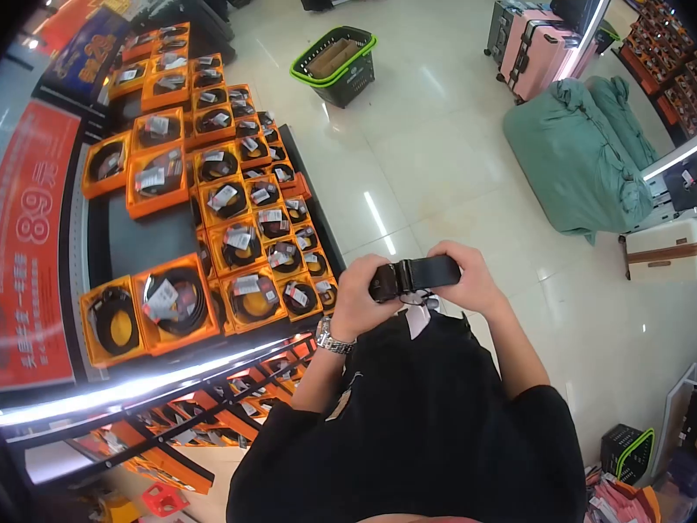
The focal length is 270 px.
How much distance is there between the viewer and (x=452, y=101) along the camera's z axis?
4.948 ft

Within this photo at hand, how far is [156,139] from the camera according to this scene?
1.705 ft

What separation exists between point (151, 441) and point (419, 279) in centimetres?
60.6

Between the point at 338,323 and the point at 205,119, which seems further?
the point at 205,119

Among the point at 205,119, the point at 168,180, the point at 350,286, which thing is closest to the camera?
the point at 350,286

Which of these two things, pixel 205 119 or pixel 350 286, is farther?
pixel 205 119

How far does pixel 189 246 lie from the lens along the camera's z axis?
0.50 metres

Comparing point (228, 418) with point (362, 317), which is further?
point (228, 418)

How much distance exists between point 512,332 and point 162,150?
790mm

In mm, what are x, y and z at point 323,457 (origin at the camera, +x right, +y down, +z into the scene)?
(-62, 449, 499)

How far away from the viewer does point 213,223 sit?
0.72 m

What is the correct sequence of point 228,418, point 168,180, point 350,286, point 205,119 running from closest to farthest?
point 350,286, point 168,180, point 228,418, point 205,119

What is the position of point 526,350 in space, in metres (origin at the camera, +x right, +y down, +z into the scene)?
(0.254, 0.124, 0.307)

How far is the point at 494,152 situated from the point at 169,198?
1.70 meters

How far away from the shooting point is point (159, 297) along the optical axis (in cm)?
38.5

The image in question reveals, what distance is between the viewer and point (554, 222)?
120.8 cm

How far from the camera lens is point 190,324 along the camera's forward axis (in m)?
0.43

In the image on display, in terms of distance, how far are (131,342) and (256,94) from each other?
7.935 ft

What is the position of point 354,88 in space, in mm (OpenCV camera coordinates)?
(33, -1180, 1560)

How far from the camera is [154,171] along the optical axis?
0.47 m

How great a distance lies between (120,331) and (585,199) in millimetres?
1820

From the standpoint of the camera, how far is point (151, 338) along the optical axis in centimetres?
38.0

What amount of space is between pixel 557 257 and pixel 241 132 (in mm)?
1868
